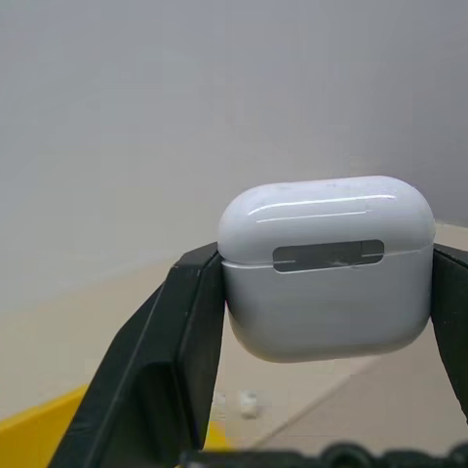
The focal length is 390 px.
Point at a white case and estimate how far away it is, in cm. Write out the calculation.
Pixel: (328, 265)
Edge pixels: (225, 278), (431, 260)
Apparent size = √((431 - 225)² + (278 - 260)²) = 207 px
True size ≈ 4.6 cm
Distance = focal length × true size / apparent size = 390 × 4.6 / 207 = 8.7 cm
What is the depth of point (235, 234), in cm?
8.1
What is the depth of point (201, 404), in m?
0.07
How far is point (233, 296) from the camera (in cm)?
8.7
